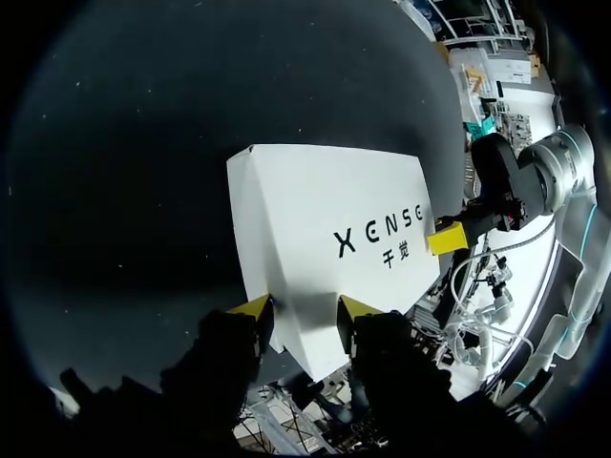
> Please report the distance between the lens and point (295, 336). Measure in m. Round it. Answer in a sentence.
From the viewpoint of this photo, point (295, 336) is 0.11 m away.
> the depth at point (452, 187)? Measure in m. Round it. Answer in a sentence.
Point (452, 187) appears at a camera distance of 0.39 m.
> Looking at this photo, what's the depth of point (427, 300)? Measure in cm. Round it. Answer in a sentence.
The distance from the camera to point (427, 300) is 120 cm.
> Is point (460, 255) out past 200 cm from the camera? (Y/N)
N
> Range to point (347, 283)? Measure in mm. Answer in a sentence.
Looking through the camera, point (347, 283) is about 123 mm away.
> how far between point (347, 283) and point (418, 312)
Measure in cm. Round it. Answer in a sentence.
Measured point to point, point (347, 283) and point (418, 312) are 190 cm apart.
